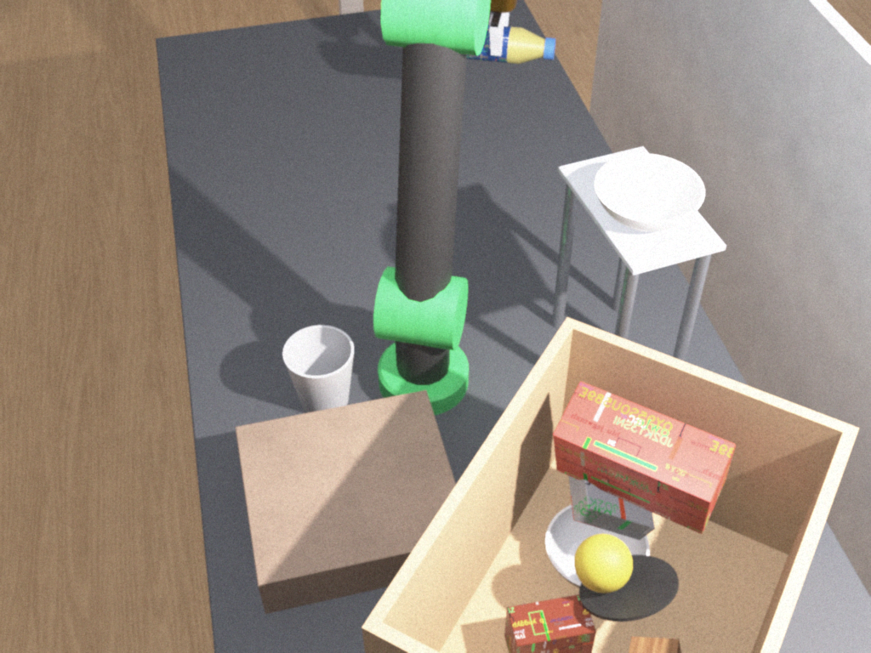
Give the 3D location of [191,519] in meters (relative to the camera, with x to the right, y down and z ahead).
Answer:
(-0.485, 0.383, 2.079)

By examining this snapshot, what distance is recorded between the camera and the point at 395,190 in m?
1.577

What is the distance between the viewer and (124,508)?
2.098 meters

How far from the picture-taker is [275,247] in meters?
1.491

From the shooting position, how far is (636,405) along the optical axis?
1.022 metres

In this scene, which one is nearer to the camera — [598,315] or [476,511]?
[476,511]

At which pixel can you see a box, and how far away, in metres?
[641, 457], 0.996 metres

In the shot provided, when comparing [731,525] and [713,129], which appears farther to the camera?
[713,129]

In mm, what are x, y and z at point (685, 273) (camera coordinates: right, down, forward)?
(452, -96, 1884)

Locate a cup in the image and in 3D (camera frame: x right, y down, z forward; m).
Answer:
[320,360], at (-0.142, 0.042, 1.292)

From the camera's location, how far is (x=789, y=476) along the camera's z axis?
3.463 feet

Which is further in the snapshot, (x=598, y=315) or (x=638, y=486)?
(x=598, y=315)

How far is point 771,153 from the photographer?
1506 mm

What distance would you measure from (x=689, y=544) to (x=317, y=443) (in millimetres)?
426

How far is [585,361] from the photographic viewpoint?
1098 mm

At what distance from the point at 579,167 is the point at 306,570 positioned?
546mm

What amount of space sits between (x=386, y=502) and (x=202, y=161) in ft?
2.447

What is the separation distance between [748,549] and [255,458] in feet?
1.806

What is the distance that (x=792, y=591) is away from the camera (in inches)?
34.10
